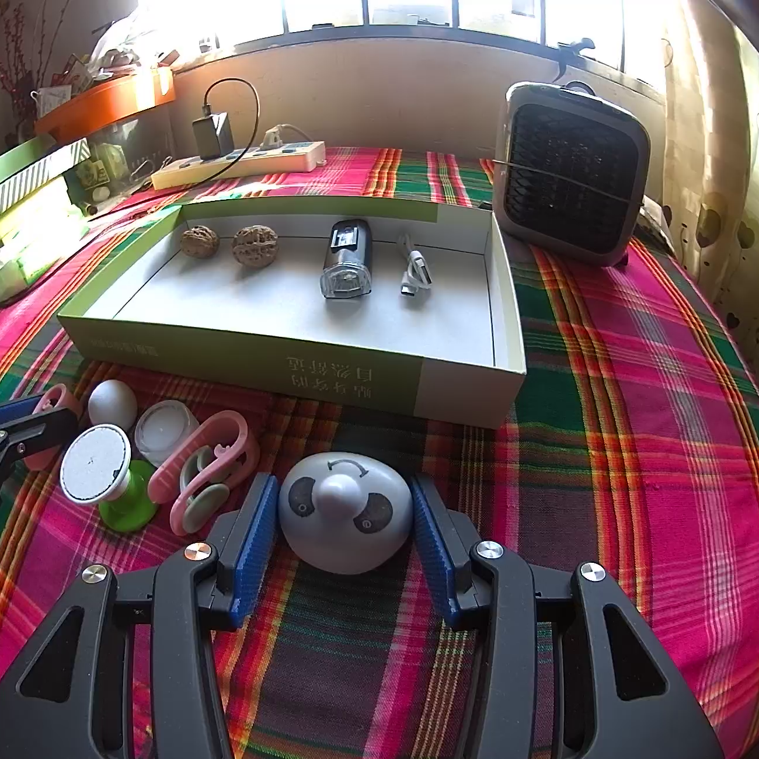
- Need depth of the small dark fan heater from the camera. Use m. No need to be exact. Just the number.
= 0.17
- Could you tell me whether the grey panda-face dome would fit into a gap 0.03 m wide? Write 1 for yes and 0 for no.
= 0
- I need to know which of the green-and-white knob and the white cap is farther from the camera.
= white cap
